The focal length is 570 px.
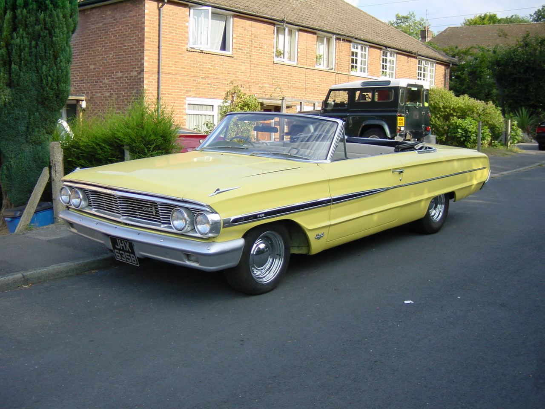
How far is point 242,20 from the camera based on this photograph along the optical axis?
17938 millimetres

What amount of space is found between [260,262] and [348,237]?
1163 mm

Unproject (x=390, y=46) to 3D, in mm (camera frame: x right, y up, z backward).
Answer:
(5083, 6830, -24500)

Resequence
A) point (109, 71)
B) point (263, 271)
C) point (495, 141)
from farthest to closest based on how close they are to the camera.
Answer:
1. point (495, 141)
2. point (109, 71)
3. point (263, 271)

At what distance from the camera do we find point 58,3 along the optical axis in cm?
781

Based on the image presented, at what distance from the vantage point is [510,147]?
2123 centimetres

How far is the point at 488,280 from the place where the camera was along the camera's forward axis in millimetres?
5492

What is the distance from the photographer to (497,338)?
413 centimetres

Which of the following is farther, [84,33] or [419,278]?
[84,33]

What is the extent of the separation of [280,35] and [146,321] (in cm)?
1658

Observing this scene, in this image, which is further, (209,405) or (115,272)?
(115,272)

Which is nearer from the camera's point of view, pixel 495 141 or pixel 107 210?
pixel 107 210

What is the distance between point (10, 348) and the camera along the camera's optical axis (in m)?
3.92

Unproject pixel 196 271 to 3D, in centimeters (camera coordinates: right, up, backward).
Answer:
(-77, -67, -568)

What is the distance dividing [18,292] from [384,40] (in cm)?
2230

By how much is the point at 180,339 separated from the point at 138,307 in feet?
2.63

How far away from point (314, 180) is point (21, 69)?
484 cm

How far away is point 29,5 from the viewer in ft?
25.0

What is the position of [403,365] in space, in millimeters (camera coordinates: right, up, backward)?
(852, -1043, -3682)

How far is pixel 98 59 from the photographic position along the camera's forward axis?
668 inches

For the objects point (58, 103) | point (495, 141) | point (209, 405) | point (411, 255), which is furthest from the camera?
point (495, 141)

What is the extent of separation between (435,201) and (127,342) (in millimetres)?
4789

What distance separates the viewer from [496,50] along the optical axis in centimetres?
3084
